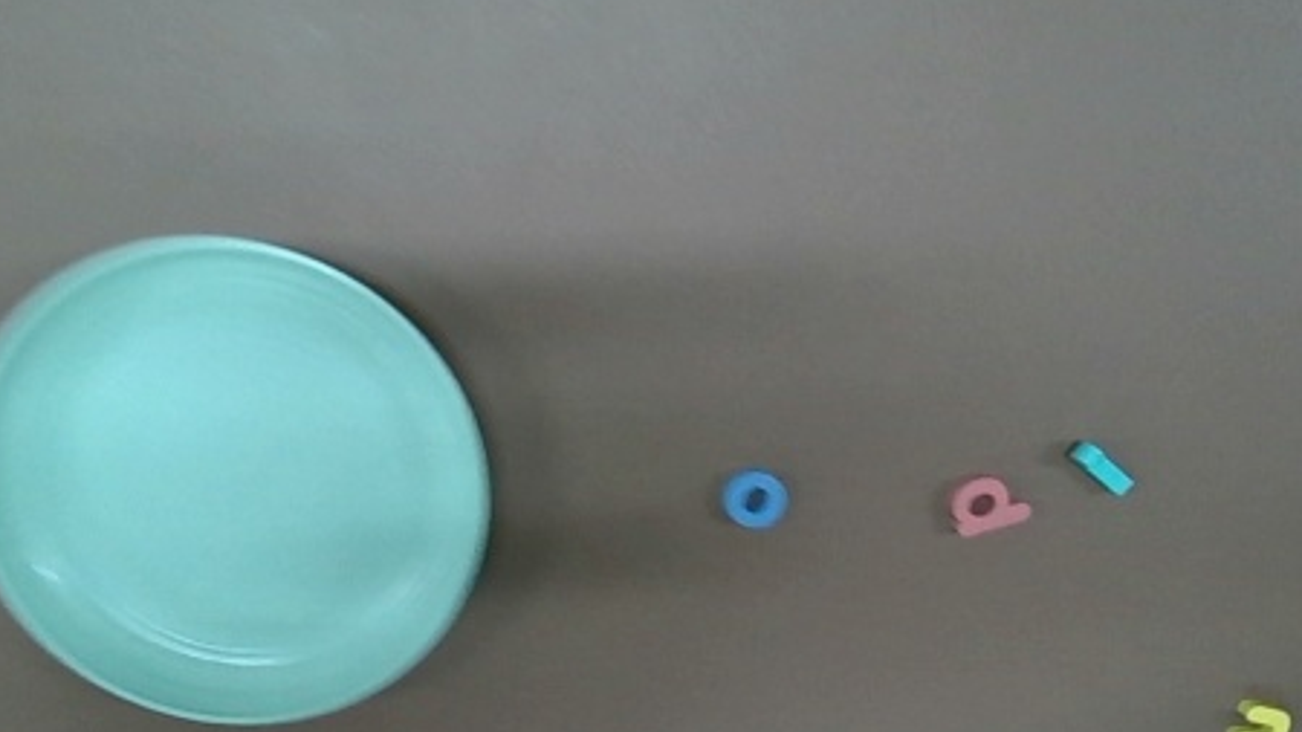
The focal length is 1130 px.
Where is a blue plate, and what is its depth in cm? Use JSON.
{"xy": [224, 470], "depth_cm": 45.1}
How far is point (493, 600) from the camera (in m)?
0.483
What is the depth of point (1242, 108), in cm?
44.1
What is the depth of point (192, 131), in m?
0.415
